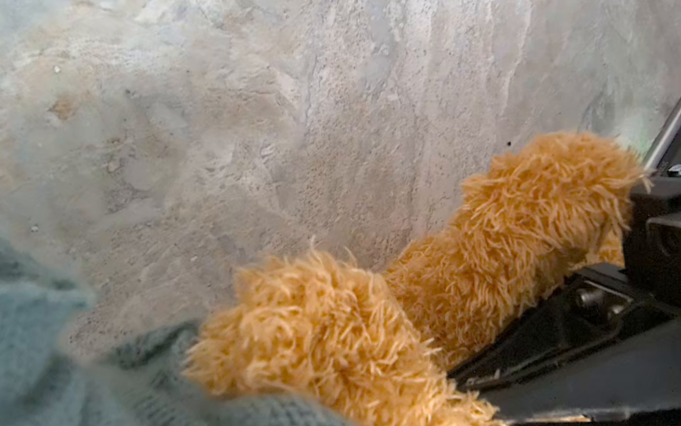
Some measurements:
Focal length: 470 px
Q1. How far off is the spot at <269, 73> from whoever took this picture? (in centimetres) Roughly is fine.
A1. The spot at <269, 73> sits about 21 cm away.

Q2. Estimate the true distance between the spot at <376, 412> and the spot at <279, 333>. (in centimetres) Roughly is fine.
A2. Best guess: 3 cm.

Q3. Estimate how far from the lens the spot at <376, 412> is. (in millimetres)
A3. Approximately 106 mm.

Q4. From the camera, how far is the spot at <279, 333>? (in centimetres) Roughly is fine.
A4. Roughly 10 cm from the viewpoint.

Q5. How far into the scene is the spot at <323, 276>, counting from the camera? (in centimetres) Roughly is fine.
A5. Somewhere near 11 cm.

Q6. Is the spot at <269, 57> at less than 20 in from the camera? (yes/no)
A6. yes

